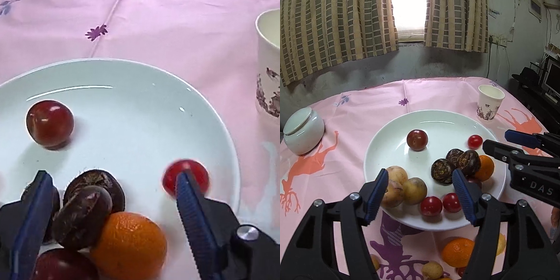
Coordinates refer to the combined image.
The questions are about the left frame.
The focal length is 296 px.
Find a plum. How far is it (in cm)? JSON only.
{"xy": [49, 123], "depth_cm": 23.6}
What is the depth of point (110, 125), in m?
0.264
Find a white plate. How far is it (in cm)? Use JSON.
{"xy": [120, 97], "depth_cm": 27.6}
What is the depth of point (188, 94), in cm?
24.2
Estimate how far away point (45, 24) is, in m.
0.422
